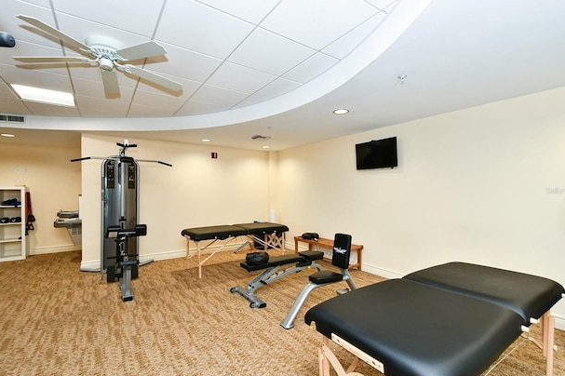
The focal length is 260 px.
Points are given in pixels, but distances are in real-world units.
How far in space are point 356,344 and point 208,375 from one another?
4.00 feet

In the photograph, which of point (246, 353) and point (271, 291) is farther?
point (271, 291)

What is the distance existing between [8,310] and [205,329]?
88.4 inches

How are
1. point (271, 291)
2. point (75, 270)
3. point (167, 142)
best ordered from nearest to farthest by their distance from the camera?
point (271, 291) → point (75, 270) → point (167, 142)

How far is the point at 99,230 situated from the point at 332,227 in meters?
4.02

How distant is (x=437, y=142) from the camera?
334 centimetres

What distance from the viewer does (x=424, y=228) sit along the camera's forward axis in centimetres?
347

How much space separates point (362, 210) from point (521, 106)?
2.28 metres

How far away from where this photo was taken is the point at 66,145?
5473 millimetres

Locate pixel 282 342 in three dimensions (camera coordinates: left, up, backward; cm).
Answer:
(0, -132, -223)

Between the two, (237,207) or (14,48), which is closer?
(14,48)

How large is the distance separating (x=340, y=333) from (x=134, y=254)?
4001 mm

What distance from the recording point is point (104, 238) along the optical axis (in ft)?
13.4

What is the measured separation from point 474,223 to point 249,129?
3211 mm

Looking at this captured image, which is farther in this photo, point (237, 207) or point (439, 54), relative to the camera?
point (237, 207)

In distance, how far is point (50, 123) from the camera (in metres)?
4.03

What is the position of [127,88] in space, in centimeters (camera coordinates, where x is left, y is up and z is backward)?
(177, 113, -301)

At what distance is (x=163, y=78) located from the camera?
228 centimetres

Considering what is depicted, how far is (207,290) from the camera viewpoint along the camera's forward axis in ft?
11.2

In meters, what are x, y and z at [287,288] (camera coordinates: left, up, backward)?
(-0.06, -1.33, -3.50)

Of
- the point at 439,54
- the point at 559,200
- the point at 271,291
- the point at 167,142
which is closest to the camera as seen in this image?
the point at 439,54

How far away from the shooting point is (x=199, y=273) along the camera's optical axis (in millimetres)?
3888

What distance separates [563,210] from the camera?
8.01 feet
